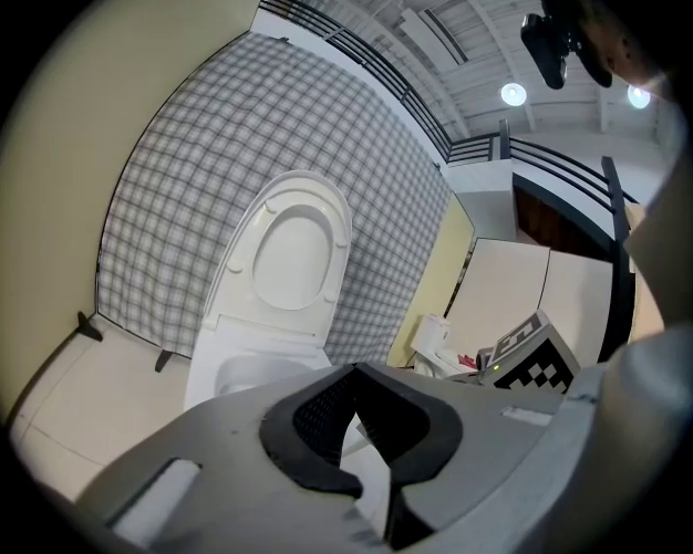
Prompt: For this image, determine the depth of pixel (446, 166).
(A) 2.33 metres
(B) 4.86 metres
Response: A

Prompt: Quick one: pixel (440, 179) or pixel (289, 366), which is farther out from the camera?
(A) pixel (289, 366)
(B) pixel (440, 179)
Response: B

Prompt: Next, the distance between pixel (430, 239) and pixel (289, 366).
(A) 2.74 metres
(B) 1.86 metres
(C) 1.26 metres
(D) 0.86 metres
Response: C

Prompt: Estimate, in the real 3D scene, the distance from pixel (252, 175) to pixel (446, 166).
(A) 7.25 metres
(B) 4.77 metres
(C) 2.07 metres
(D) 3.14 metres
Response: D

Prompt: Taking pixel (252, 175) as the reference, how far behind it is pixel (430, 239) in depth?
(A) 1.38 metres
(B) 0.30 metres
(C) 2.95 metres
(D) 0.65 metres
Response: D

